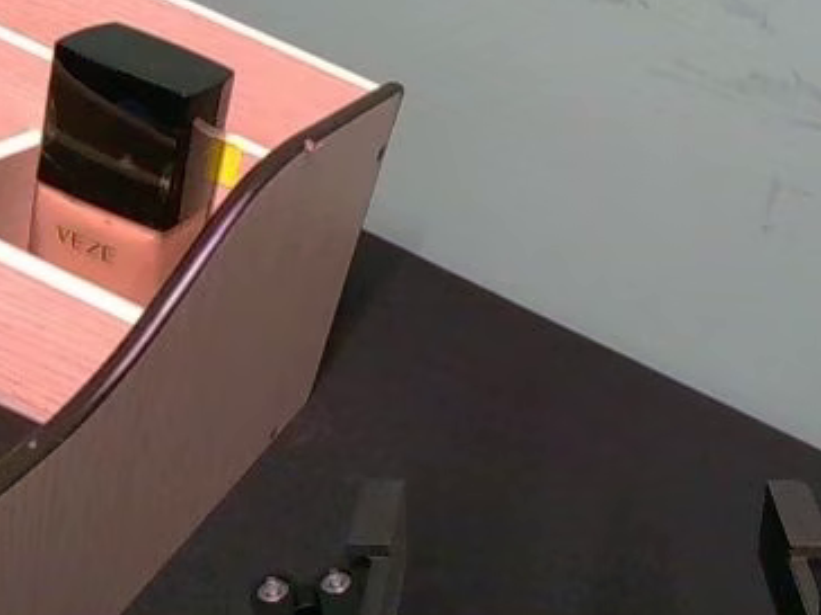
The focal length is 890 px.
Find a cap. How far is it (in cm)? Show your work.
Pixel: (136, 107)
Edges: (117, 215), (148, 35)
Span in the image = √((148 − 117)² + (215 − 35)²) = 183 px
Real span ≈ 4.8 cm
Depth = focal length × real span / span in the image = 890 × 4.8 / 183 = 23.3 cm
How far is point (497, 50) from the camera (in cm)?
44.7
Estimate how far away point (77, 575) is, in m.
0.212
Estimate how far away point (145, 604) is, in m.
0.257
